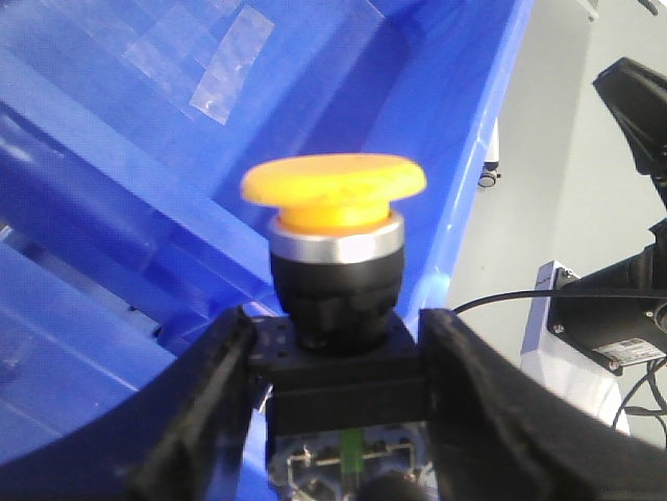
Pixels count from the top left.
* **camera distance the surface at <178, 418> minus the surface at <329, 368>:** -2.8 cm
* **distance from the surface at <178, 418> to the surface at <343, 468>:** 4.4 cm
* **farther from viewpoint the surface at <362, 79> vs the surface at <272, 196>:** the surface at <362, 79>
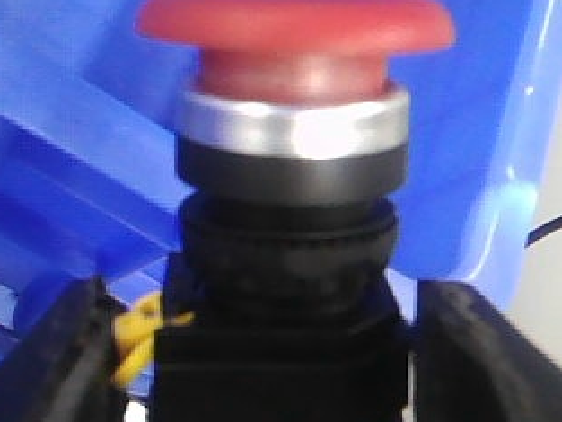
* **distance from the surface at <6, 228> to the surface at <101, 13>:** 15.0 cm
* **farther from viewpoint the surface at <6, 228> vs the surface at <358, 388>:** the surface at <6, 228>
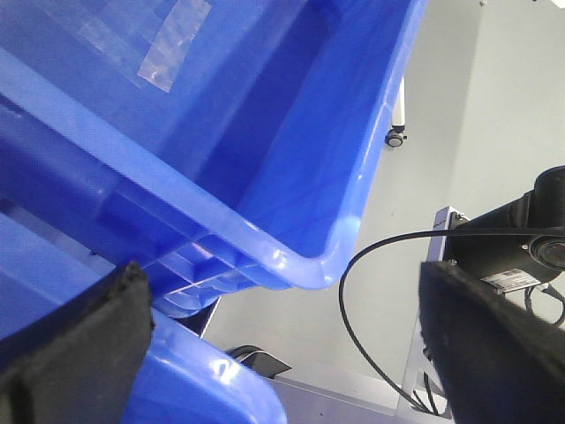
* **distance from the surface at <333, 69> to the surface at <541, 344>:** 38.8 cm
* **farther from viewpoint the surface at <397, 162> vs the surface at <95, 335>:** the surface at <397, 162>
